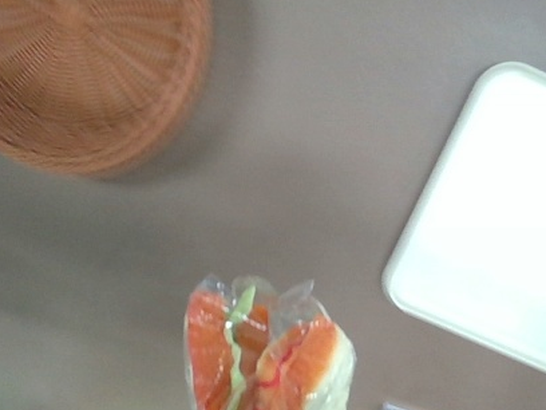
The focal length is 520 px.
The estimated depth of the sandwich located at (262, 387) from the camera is 14.6 centimetres.
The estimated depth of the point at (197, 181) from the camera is 56.5 centimetres.
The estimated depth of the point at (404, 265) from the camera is 53.6 centimetres.
